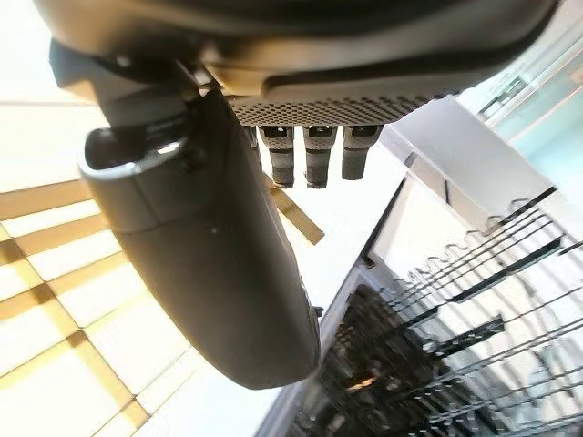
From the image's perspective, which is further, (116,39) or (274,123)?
(274,123)

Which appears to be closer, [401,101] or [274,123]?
[401,101]

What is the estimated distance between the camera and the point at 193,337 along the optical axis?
0.076 meters

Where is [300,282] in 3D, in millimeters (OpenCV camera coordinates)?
(4, 18, 87)

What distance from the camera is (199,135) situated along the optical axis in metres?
0.052

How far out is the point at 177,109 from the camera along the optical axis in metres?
0.052

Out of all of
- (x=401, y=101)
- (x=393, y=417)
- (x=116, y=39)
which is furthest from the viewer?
(x=393, y=417)

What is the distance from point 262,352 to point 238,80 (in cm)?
7.4

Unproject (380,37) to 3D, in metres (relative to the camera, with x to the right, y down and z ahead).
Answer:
(0.017, -0.034, 0.049)

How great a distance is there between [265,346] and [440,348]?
0.533 metres

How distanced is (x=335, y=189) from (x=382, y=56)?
30.80 inches

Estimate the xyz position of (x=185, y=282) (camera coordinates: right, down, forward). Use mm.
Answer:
(-24, 13, 66)

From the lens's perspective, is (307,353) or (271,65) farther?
(307,353)

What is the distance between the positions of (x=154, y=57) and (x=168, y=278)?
46mm

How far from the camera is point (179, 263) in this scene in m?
0.063

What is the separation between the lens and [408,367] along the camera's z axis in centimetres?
50.9

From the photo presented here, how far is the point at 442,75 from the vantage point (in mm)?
57

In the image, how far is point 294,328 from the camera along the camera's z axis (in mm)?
83

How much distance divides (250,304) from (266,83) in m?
0.053

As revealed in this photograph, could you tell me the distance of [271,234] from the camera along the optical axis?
0.071m

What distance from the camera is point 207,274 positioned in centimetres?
6.4

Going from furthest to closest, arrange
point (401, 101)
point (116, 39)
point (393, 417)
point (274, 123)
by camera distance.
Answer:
point (393, 417) > point (274, 123) > point (401, 101) > point (116, 39)
